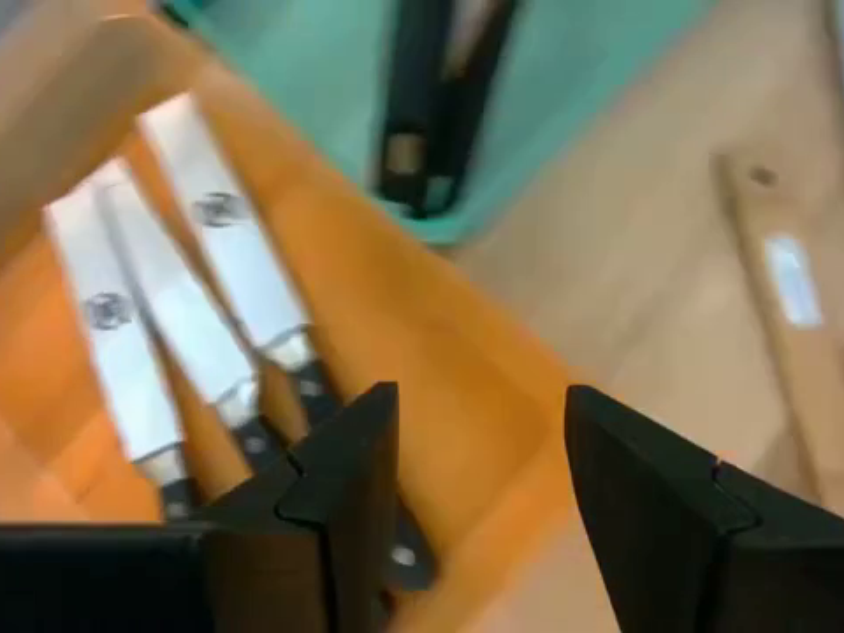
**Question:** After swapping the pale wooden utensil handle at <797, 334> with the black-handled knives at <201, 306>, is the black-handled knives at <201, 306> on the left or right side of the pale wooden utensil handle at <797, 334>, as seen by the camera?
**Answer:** Right

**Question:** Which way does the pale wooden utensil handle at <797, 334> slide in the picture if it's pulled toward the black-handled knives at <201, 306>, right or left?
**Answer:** Left

